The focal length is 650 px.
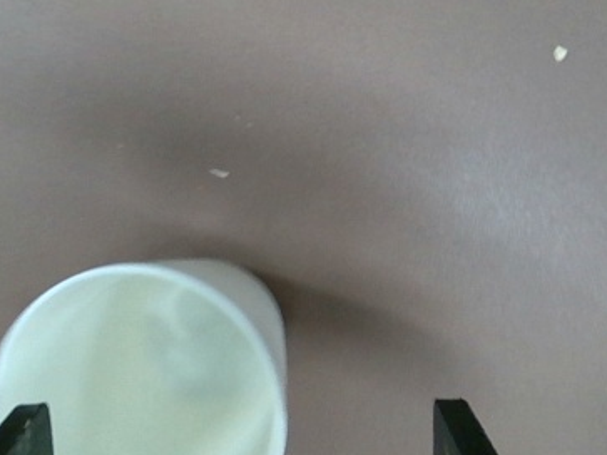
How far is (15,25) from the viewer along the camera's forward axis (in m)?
0.239

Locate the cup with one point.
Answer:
(139, 434)

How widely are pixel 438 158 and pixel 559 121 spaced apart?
4.4 cm

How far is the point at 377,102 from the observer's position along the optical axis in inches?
9.11

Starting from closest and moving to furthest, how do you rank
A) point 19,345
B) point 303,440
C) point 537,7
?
point 19,345 → point 537,7 → point 303,440

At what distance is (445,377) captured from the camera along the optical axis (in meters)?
0.238

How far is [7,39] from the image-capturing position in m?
0.240

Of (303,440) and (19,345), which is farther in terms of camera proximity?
(303,440)

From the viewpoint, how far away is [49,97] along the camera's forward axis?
241mm

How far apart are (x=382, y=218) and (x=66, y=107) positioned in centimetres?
12.6

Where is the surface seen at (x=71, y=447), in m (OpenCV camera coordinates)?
(-0.065, 0.061, 0.184)

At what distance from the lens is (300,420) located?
244 millimetres

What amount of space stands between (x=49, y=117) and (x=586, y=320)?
21.0cm

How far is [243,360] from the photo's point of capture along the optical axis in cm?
24.3

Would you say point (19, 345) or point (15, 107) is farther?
point (15, 107)

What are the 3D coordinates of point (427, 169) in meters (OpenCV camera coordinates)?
(0.044, -0.021, 0.232)

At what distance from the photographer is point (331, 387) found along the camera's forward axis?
0.242m

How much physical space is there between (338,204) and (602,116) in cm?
9.7
